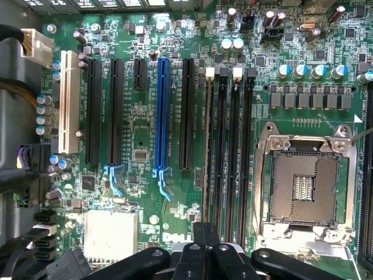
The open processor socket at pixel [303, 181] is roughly 7.8 cm across.
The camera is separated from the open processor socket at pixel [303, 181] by 18.3 cm.
